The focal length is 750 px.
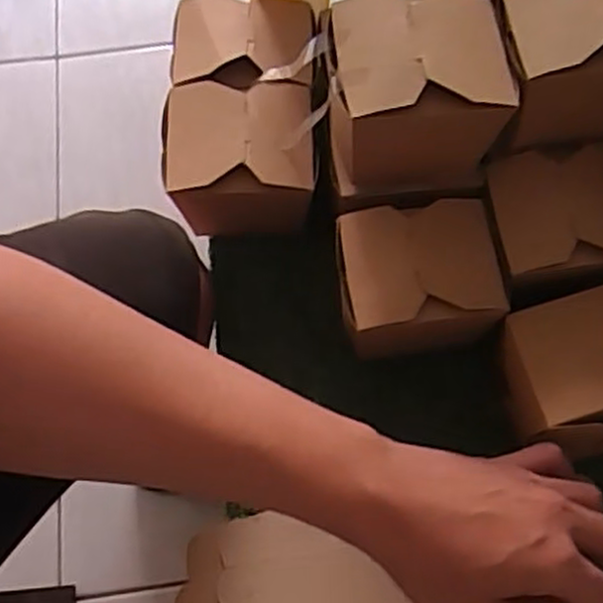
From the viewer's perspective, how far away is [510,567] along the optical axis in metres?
0.362

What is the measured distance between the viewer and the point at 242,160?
0.493 meters

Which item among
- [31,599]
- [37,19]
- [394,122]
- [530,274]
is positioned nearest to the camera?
[394,122]

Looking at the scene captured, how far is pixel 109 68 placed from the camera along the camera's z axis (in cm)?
121.7

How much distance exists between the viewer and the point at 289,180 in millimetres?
495

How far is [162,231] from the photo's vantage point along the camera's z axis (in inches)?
19.18

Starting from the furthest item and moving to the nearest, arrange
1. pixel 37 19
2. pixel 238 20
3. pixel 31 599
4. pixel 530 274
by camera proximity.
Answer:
pixel 37 19, pixel 31 599, pixel 238 20, pixel 530 274

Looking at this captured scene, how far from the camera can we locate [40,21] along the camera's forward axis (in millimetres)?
1390

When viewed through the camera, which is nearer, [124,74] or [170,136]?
[170,136]

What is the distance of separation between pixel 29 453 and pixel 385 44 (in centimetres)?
28.8

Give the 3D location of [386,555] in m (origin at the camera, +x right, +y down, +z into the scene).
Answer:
(0.043, 0.129, 0.371)

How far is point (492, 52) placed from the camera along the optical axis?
16.89 inches

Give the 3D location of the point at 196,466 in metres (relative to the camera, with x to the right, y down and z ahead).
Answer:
(-0.050, 0.079, 0.359)

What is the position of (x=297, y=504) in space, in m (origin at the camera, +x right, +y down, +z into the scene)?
(-0.002, 0.100, 0.365)

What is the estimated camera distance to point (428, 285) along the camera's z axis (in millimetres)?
456

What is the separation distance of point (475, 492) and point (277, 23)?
1.250 feet

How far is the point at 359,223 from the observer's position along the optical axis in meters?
0.482

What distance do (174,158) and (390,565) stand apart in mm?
291

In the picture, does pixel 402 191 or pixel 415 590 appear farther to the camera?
pixel 402 191

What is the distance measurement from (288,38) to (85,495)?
602mm

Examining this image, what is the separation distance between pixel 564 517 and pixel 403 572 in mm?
90

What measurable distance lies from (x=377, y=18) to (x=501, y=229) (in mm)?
155

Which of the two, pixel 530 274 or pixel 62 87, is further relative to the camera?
pixel 62 87
